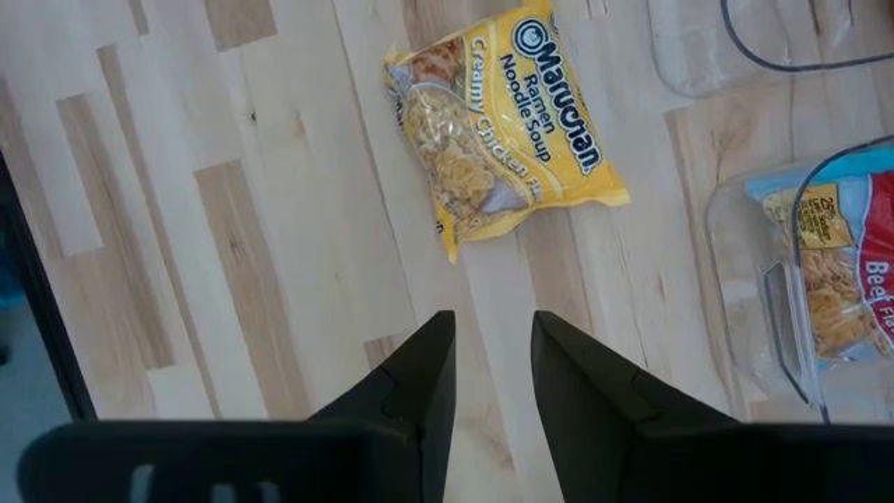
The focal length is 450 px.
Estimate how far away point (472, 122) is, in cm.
27.6
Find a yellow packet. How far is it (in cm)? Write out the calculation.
Pixel: (495, 120)
Opposite edges: (465, 30), (532, 209)
Size in the image = √((532 - 465)² + (209 - 30)²) = 191 px
Physical size ≈ 11.6 cm
Distance = focal length × physical size / size in the image = 450 × 11.6 / 191 = 27.3 cm
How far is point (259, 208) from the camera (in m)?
0.33
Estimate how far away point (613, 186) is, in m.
0.28
